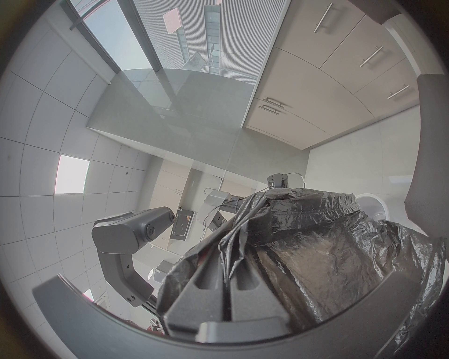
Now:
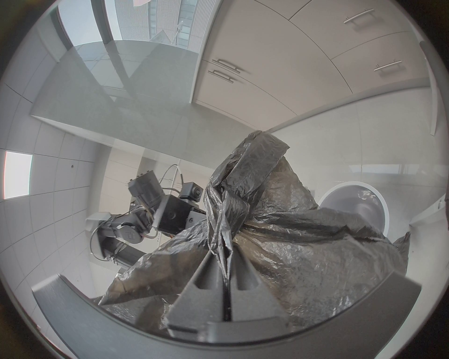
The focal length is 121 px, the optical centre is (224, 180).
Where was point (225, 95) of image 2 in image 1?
[271, 122]
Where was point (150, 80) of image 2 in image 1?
[205, 107]
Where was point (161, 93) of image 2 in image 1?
[217, 120]
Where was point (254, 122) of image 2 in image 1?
[295, 142]
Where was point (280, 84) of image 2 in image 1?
[315, 114]
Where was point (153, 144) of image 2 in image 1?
[213, 162]
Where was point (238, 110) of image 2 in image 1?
[282, 133]
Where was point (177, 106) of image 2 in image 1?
[231, 130]
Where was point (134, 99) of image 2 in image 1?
[195, 124]
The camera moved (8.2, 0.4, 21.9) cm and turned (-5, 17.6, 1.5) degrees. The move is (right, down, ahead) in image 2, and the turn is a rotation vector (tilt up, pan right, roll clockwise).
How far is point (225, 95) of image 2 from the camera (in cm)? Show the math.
In image 1: (271, 122)
Lens distortion: too large to triangulate
Estimated depth ≈ 70.1 cm
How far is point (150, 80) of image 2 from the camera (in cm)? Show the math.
In image 1: (205, 107)
Lens distortion: too large to triangulate
Estimated depth ≈ 70.1 cm
